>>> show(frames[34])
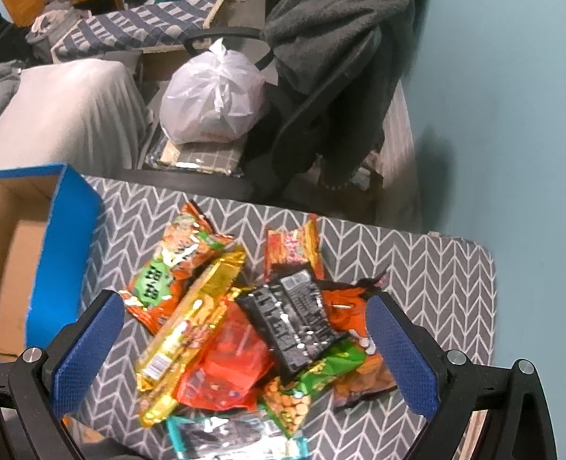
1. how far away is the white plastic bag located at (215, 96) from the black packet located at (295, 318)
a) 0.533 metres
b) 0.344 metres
a) 0.533 metres
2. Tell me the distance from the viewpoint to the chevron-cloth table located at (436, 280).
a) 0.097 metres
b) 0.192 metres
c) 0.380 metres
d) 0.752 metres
c) 0.380 metres
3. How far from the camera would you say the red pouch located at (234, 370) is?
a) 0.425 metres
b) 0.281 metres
b) 0.281 metres
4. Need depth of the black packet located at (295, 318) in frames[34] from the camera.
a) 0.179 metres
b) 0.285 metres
b) 0.285 metres
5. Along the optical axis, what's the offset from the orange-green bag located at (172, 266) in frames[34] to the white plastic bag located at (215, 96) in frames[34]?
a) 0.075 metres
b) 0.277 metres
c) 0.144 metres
b) 0.277 metres
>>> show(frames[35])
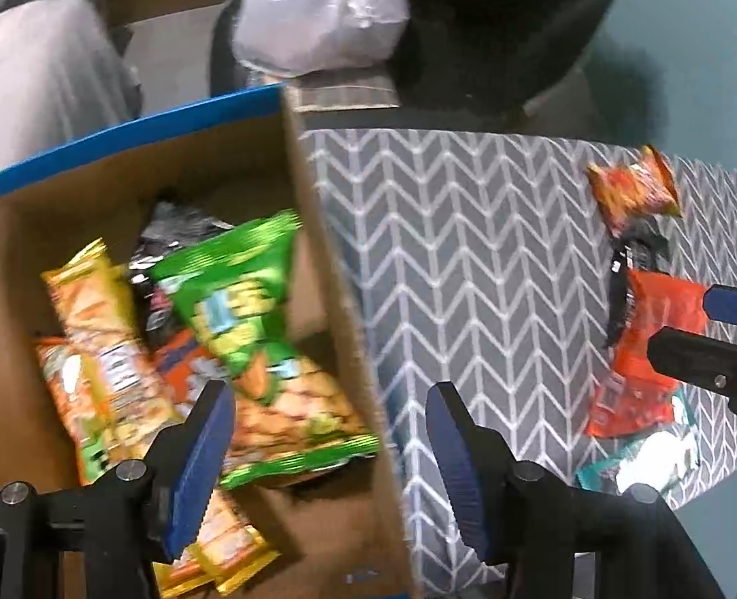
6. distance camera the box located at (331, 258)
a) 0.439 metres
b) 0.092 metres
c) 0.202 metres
c) 0.202 metres
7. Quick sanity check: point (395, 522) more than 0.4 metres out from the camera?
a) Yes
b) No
b) No
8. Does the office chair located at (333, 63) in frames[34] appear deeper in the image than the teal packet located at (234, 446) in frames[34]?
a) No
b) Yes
b) Yes
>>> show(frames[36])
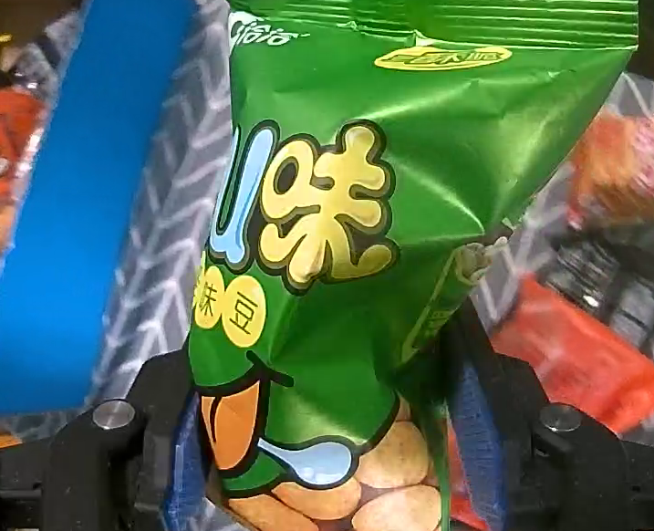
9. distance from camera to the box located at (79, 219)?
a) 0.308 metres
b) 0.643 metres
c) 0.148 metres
a) 0.308 metres
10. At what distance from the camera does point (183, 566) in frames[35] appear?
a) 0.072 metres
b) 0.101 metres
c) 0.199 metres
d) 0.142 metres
c) 0.199 metres
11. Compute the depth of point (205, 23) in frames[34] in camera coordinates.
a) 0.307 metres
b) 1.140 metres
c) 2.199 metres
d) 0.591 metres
b) 1.140 metres
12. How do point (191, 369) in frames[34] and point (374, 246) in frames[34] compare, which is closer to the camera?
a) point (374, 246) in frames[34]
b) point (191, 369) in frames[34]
b) point (191, 369) in frames[34]
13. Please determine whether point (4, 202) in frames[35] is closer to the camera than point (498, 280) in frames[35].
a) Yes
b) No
a) Yes
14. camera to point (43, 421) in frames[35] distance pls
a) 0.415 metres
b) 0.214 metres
b) 0.214 metres
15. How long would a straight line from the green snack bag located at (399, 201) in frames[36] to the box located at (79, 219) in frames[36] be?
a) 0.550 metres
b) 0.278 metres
b) 0.278 metres
